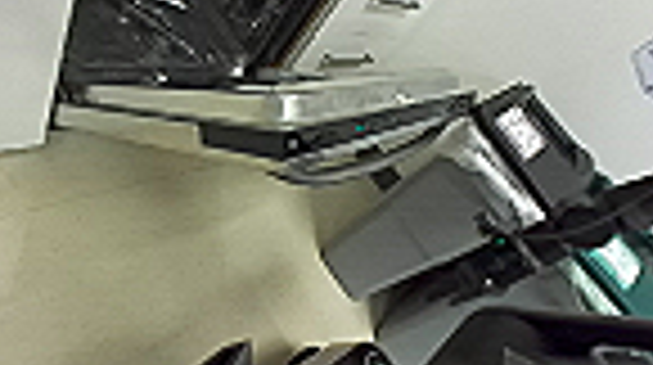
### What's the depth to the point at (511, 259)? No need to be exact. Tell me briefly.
Roughly 63 cm.

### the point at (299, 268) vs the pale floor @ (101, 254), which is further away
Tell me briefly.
Probably the point at (299, 268).

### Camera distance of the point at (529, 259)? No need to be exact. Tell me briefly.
Close to 61 cm.

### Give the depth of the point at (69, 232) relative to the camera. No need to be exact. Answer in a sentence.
That's 90 cm.

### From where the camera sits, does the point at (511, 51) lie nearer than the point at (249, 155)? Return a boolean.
false

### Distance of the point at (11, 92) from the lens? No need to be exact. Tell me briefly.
Depth: 74 cm.

